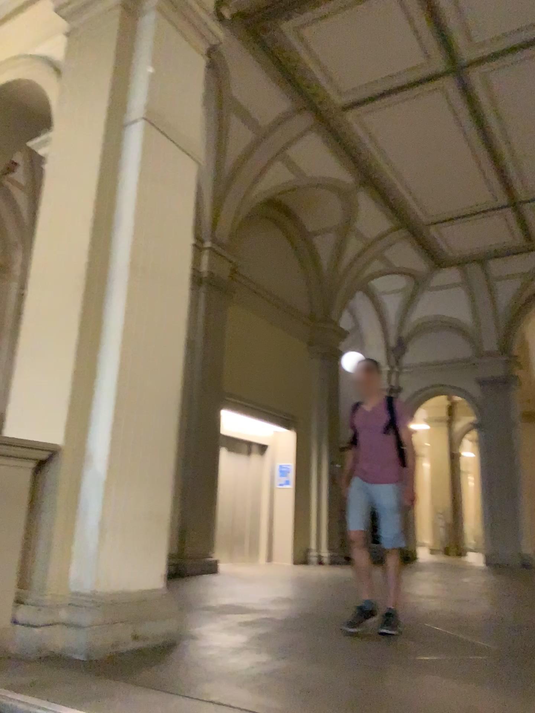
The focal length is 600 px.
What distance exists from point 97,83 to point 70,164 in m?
0.59

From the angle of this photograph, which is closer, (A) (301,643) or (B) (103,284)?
(A) (301,643)

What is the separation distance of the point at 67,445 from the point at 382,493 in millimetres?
2136

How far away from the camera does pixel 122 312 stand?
3.52m

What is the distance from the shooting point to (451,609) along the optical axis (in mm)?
4766

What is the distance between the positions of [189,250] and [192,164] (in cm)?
65

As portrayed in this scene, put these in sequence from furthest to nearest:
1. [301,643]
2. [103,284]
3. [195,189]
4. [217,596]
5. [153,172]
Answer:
[217,596] → [195,189] → [153,172] → [103,284] → [301,643]

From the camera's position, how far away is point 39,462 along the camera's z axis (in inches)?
124

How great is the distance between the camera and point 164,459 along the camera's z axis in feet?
11.5

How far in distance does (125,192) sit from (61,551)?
212 cm

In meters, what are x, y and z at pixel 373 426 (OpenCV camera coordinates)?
(0.76, 0.52, 4.32)

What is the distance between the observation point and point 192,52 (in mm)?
4320

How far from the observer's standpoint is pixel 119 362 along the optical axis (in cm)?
346

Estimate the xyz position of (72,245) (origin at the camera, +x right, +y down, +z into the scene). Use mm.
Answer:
(-1189, -663, 3611)

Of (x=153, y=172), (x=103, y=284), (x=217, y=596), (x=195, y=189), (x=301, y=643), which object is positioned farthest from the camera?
(x=217, y=596)

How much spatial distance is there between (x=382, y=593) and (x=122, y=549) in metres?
1.87

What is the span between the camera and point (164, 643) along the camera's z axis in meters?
3.14

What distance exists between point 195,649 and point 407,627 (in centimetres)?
161

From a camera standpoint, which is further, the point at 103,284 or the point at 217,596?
the point at 217,596

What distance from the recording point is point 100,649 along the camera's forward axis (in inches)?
114

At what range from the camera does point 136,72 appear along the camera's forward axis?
3.93 m

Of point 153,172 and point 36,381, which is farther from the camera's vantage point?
point 153,172

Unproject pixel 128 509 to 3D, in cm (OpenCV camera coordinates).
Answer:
(-78, 87, 332)
